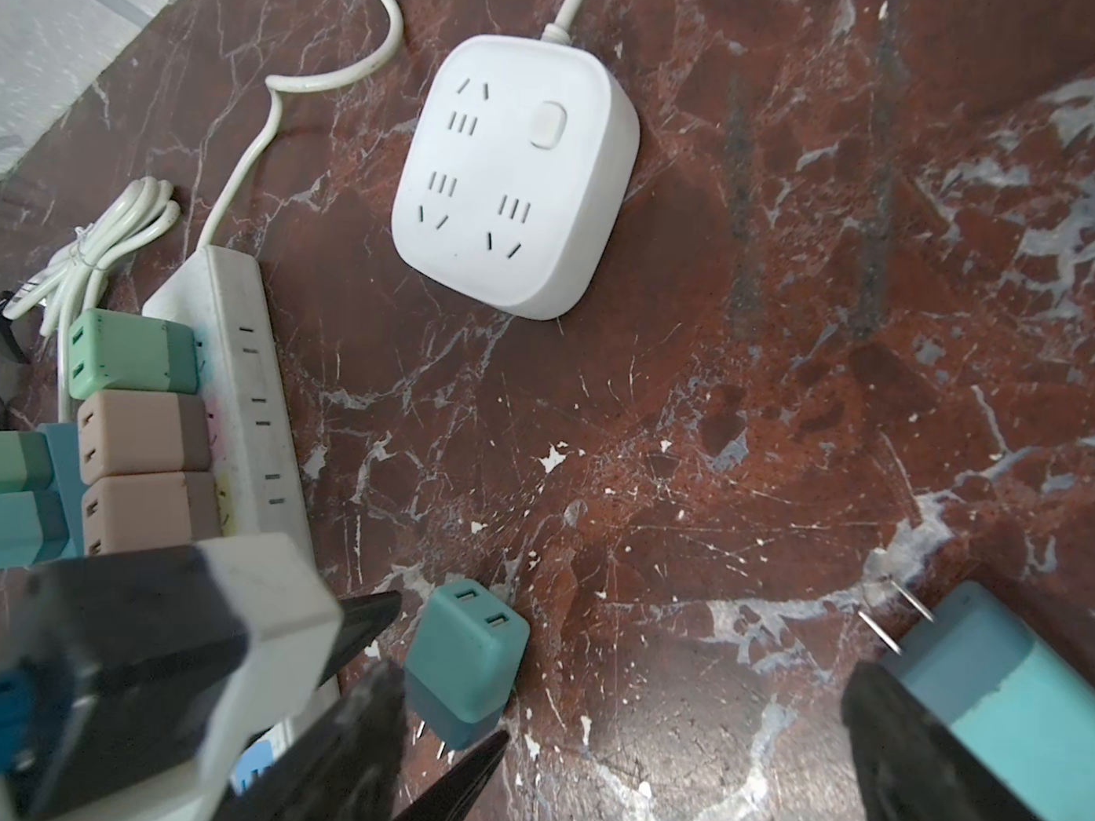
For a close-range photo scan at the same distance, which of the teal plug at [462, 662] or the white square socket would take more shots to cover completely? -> The white square socket.
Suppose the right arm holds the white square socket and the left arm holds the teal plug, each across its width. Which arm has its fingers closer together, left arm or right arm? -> Left arm.
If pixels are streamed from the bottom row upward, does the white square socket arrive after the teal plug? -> Yes.
